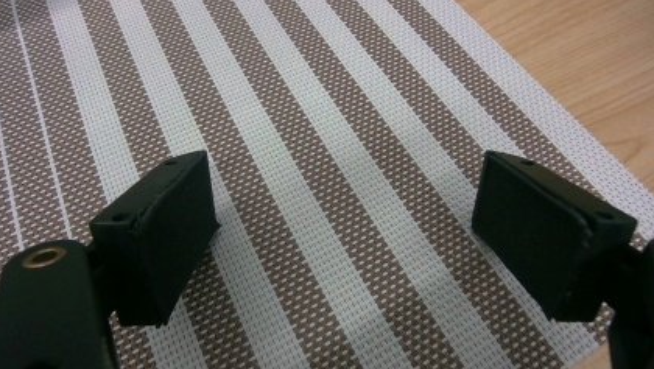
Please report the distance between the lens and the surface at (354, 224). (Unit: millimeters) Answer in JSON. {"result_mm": 101}
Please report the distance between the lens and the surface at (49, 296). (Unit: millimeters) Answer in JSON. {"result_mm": 51}
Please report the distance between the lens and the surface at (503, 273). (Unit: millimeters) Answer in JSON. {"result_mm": 95}
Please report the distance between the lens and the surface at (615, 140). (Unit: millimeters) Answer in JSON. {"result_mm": 116}
